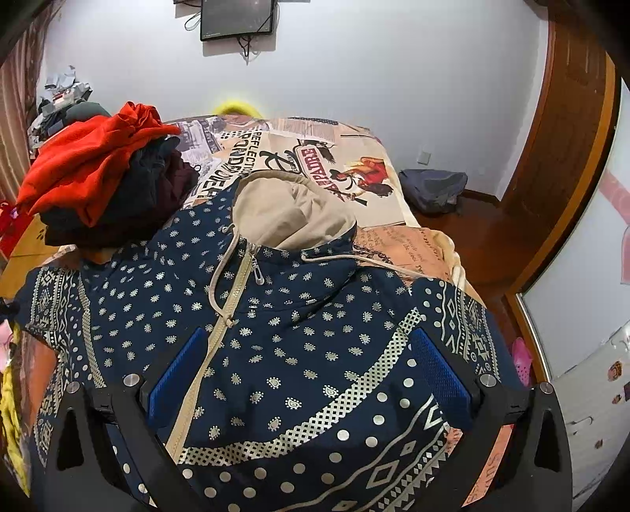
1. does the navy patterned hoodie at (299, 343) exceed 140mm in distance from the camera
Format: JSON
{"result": true}
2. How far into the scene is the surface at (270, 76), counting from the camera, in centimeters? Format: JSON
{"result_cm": 106.3}
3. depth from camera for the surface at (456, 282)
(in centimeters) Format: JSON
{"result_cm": 30.3}
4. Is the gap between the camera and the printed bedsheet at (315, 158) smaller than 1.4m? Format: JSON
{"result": true}
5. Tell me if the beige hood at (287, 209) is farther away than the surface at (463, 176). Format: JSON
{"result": false}
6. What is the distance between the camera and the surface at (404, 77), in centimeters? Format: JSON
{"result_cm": 104.5}
